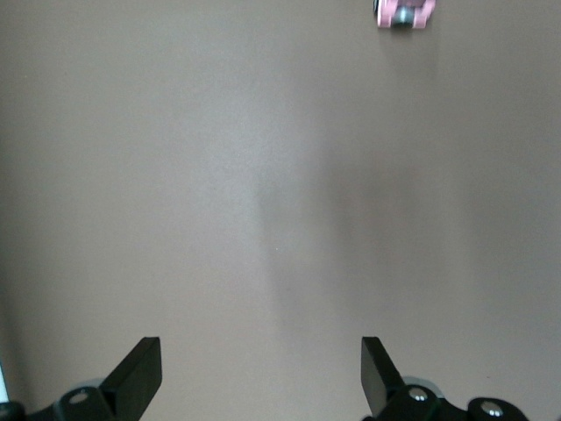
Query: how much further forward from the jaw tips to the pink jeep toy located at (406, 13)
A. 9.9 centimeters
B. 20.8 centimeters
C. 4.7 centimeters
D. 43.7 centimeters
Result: B
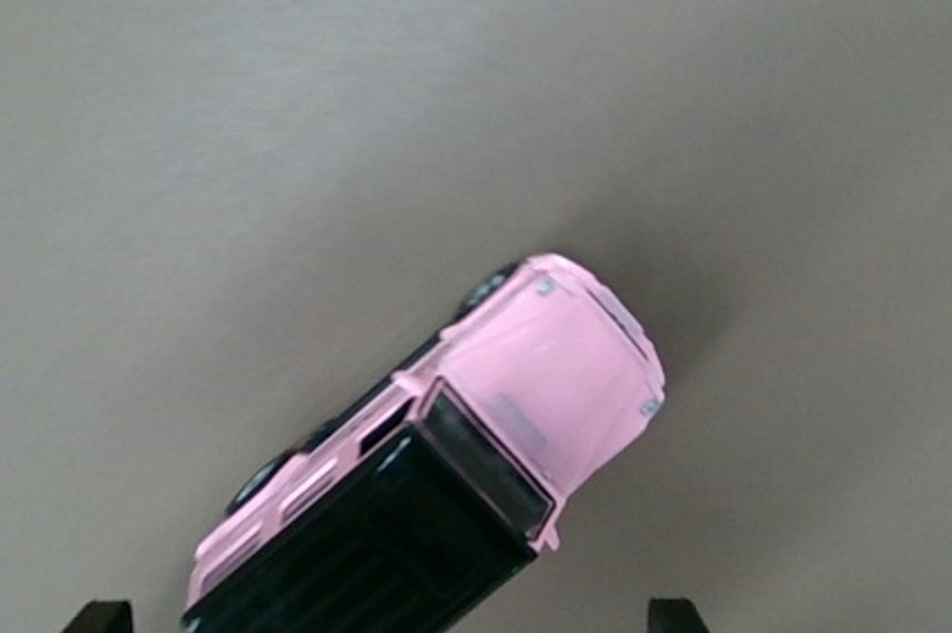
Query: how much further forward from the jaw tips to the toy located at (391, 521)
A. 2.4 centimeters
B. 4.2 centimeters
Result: A
